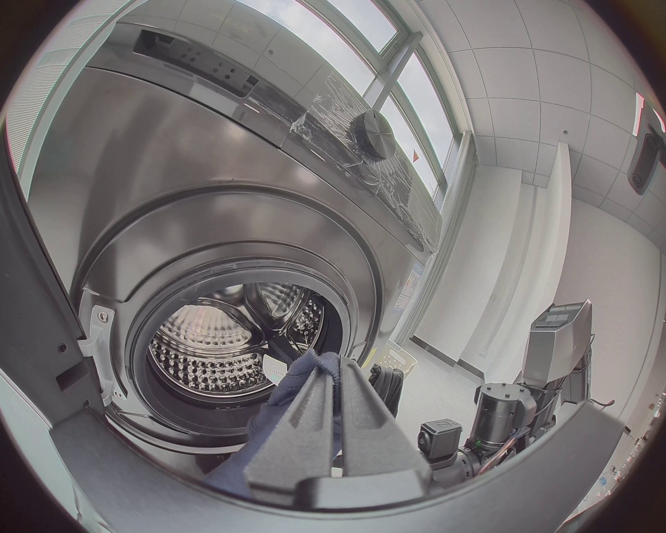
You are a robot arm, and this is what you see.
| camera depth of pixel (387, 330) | 15 in |
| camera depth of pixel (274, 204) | 6 in |
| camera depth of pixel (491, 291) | 68 in |
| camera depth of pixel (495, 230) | 70 in |
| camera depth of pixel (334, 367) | 3 in |
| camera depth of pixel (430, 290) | 80 in |
